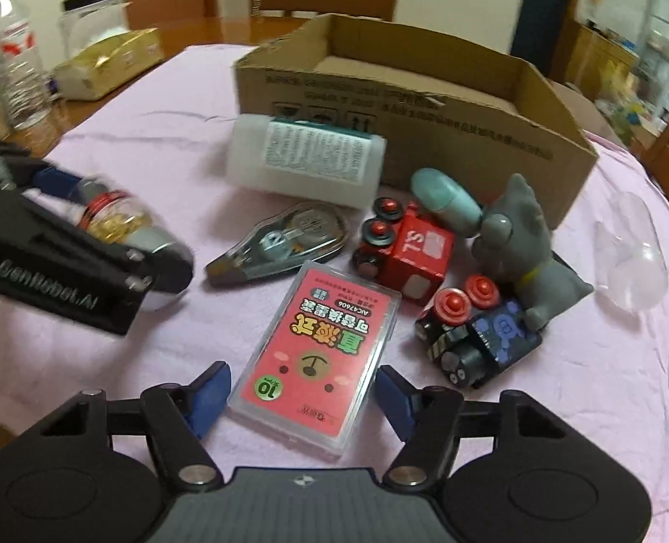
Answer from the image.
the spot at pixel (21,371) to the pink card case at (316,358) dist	16.8 centimetres
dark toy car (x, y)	(479,339)
